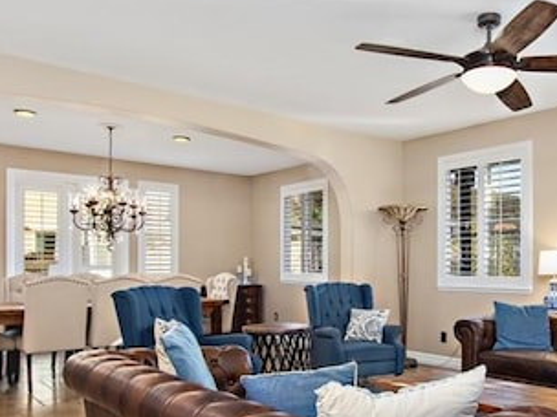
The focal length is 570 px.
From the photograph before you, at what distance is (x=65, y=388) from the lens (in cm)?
565

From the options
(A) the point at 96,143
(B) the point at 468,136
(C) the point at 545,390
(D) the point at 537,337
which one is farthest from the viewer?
(A) the point at 96,143

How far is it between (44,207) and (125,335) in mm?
4368

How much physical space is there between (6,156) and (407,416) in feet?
24.5

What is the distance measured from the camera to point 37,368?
683 centimetres

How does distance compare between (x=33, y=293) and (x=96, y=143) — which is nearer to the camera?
(x=33, y=293)

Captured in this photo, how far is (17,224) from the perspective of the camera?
26.2ft

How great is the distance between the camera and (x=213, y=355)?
3406 mm

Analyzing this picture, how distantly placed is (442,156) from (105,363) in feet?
15.4

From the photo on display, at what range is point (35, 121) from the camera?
22.0ft

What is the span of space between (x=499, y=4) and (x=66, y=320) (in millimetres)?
4522

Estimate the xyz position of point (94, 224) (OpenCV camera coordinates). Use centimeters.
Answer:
(-202, 22, 711)

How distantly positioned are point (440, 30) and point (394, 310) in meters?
3.85

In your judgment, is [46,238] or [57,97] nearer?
[57,97]

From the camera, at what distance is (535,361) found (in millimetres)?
3941

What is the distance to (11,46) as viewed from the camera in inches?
178

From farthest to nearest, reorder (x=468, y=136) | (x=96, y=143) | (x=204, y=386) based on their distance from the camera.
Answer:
1. (x=96, y=143)
2. (x=468, y=136)
3. (x=204, y=386)

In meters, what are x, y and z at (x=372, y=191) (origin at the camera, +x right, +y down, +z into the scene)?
(1.12, -0.20, 6.66)

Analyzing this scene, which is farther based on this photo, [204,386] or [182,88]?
[182,88]

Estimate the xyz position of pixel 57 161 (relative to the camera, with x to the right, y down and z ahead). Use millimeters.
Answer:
(-2771, -556, 8304)

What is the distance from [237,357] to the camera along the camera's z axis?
11.0 ft

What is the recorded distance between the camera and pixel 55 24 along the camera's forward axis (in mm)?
4078

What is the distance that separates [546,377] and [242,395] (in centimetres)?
264
